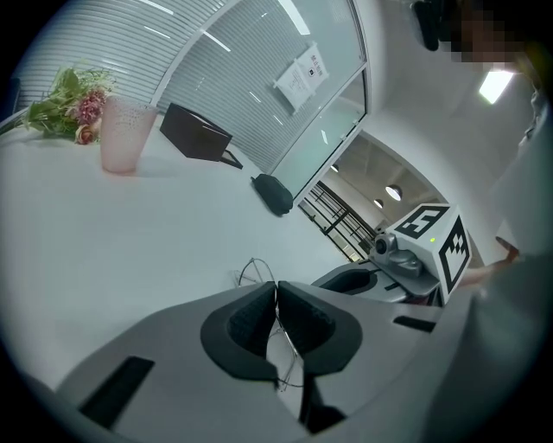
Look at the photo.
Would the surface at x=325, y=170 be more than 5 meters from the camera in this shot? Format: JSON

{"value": false}

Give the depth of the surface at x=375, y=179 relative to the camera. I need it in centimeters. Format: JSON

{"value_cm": 333.5}

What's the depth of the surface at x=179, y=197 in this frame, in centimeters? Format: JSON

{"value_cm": 17.2}

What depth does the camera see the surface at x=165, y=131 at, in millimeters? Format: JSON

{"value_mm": 277}

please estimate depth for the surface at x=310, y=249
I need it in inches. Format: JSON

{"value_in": 13.0}

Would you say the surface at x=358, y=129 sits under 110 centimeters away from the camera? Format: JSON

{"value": false}

